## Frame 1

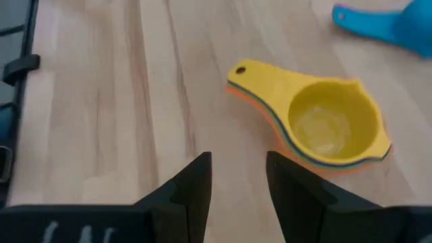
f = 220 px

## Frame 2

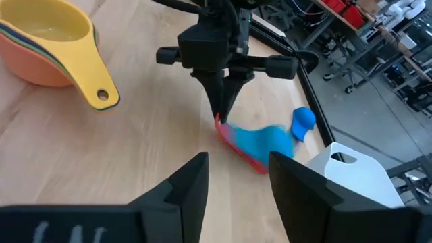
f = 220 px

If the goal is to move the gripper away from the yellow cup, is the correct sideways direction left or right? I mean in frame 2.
Right
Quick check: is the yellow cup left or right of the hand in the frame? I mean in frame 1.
Right
